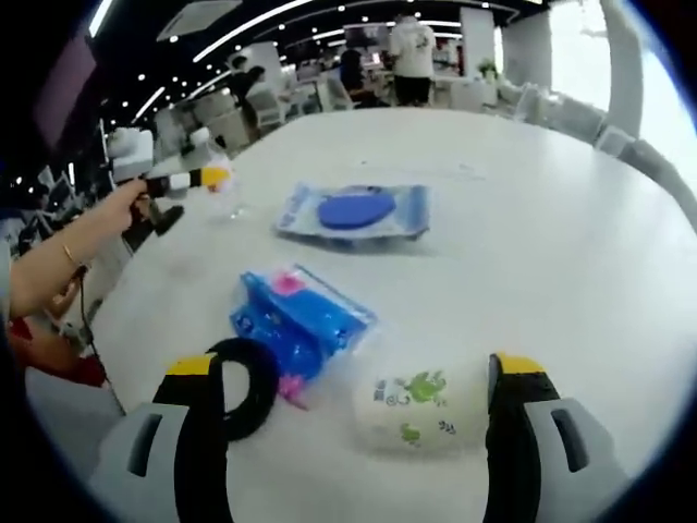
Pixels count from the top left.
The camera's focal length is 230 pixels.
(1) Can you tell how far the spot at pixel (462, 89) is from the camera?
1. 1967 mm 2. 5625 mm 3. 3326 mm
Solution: 1
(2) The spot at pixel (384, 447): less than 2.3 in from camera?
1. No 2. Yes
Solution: 1
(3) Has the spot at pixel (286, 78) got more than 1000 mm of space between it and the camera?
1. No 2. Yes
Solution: 2
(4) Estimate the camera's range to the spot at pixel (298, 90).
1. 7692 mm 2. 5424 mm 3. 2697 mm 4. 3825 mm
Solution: 3
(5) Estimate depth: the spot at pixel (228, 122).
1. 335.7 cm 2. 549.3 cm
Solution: 1
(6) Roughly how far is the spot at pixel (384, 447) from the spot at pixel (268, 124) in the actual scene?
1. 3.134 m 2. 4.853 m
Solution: 1
